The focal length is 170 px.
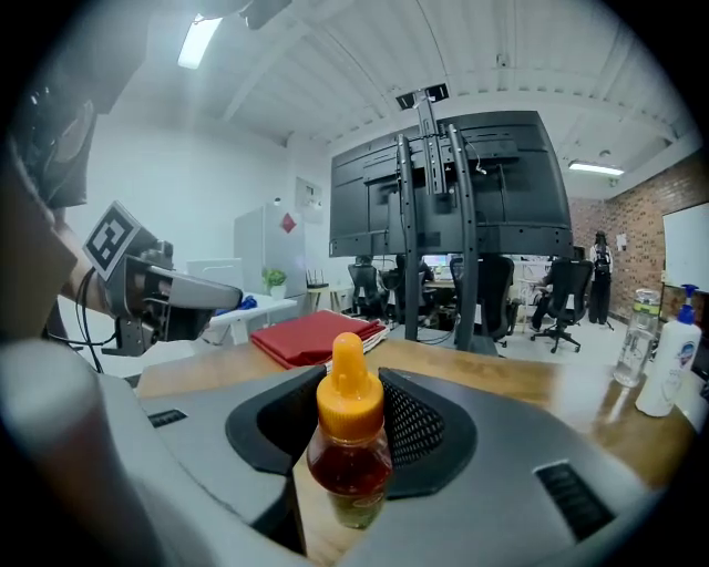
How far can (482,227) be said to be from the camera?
53.8 cm

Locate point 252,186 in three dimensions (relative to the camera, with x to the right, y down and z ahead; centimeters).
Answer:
(-119.4, -115.0, 168.6)

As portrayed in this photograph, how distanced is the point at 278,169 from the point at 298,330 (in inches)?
92.97

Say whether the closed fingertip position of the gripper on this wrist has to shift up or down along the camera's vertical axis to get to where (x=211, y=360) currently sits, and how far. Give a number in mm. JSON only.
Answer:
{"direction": "down", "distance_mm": 138}

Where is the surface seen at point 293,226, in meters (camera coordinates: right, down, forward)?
(-0.589, -0.562, 1.593)

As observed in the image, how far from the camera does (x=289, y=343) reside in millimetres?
385

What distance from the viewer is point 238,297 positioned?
178 millimetres

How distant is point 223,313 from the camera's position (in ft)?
2.234

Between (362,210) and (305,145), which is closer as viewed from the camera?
(362,210)

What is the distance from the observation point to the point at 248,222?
1.410m

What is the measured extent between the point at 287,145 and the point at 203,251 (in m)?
1.880

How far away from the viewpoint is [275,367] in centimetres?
31.9

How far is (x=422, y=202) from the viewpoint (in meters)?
0.653

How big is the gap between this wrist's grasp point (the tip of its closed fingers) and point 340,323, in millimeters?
433

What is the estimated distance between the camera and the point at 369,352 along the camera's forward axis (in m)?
0.386

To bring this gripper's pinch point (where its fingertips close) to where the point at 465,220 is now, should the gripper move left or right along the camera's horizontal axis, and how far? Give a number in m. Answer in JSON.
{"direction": "right", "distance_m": 0.393}

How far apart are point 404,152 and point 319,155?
7.794ft

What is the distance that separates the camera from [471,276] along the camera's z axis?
1.636 ft

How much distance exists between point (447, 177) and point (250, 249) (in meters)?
1.582

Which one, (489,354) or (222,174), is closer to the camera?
(489,354)

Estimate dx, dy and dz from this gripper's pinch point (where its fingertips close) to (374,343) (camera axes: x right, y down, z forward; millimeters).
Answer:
(68, 108, 317)

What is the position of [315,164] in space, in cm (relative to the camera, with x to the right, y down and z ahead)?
(-55.8, -180.3, 223.4)

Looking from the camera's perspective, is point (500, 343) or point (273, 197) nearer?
point (500, 343)

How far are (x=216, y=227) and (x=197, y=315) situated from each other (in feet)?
6.128

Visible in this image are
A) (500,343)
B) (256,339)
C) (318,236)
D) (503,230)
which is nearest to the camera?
(256,339)

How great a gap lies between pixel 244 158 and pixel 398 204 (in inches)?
81.63

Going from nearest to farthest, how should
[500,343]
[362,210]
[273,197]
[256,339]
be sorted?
[256,339]
[362,210]
[500,343]
[273,197]
